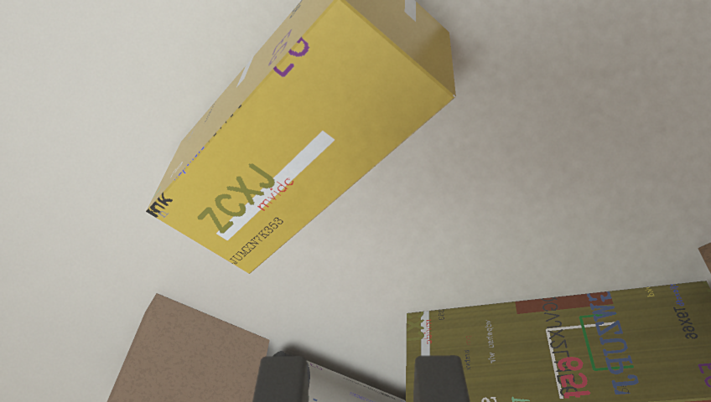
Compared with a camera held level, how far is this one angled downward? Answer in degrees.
50°
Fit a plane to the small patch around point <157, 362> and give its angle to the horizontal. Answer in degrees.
90°
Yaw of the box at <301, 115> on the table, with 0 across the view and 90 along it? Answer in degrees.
49°
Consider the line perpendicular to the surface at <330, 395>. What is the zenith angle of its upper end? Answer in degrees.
90°
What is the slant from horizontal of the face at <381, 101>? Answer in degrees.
0°
